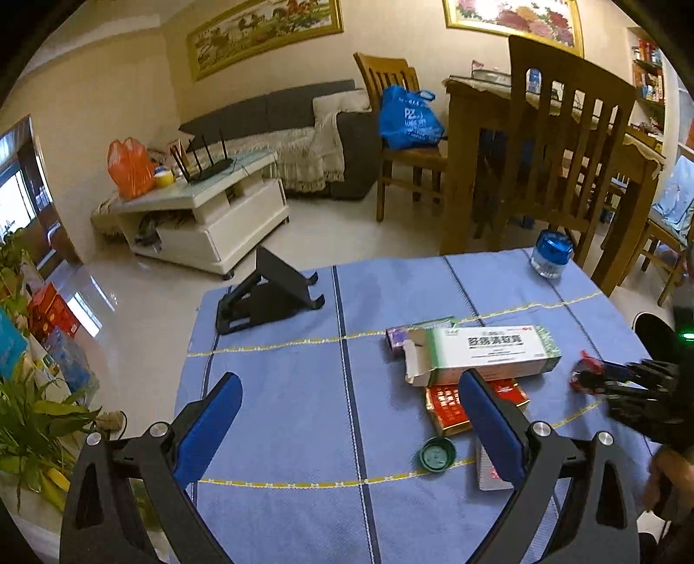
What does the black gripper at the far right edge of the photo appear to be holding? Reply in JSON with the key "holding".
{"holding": "small red object"}
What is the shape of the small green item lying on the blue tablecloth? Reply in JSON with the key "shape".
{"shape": "round"}
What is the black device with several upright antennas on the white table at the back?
A Wi-Fi router
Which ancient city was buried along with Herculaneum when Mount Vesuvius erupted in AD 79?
Pompeii was buried along with Herculaneum in that eruption.
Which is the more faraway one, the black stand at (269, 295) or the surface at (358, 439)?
the black stand at (269, 295)
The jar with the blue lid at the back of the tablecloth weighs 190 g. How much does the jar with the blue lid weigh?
190 g
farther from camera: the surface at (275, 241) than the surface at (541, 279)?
yep
